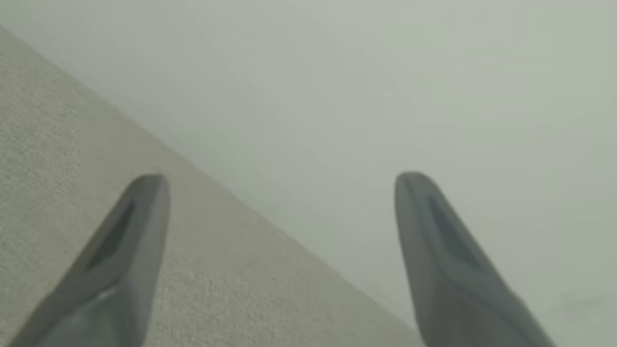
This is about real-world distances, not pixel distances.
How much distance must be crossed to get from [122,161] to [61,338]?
0.334 metres

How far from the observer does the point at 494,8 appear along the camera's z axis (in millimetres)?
607

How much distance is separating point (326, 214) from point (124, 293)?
2.107ft

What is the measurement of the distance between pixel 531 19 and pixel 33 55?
49.6 cm

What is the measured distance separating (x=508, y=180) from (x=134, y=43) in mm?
478

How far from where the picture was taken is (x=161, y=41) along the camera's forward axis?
1.916ft

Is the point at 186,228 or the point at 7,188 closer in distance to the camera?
the point at 7,188

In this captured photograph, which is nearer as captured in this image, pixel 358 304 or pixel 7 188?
pixel 7 188

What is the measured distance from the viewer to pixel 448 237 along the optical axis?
87mm

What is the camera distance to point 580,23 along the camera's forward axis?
24.69 inches

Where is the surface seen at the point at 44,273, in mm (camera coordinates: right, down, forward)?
(-126, 48, 272)

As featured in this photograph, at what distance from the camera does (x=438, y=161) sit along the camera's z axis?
2.293 feet

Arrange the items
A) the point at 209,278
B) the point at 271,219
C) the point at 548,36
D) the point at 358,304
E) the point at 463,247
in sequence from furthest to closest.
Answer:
the point at 271,219 → the point at 548,36 → the point at 358,304 → the point at 209,278 → the point at 463,247

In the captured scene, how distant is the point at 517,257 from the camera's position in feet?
2.613

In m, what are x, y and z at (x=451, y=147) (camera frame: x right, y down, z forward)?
(0.171, -0.032, 0.691)

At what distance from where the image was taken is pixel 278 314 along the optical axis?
1.330 ft

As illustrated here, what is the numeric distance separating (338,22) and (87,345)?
21.87 inches

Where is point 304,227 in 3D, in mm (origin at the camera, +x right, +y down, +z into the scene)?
(-7, 68, 730)

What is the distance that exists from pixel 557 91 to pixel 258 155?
35.8 centimetres

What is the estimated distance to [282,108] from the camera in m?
0.639

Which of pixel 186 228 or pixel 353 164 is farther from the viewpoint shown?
pixel 353 164

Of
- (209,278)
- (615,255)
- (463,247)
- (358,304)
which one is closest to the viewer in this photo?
(463,247)

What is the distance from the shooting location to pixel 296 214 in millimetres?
716
